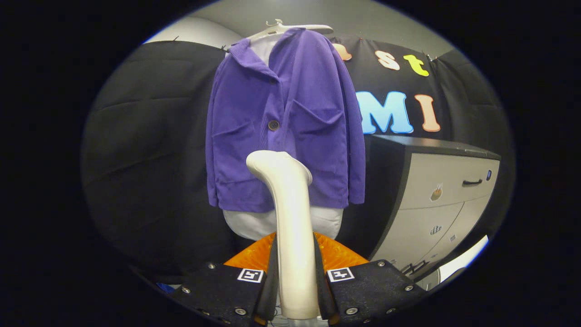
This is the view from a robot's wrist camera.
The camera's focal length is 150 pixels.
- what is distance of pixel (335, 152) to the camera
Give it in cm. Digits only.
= 29.3
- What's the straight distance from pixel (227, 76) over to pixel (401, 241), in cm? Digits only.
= 72.2
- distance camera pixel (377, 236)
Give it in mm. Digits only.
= 327
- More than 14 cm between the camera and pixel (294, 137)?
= Yep.
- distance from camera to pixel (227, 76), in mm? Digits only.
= 269
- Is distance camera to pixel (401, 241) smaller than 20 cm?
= Nope.
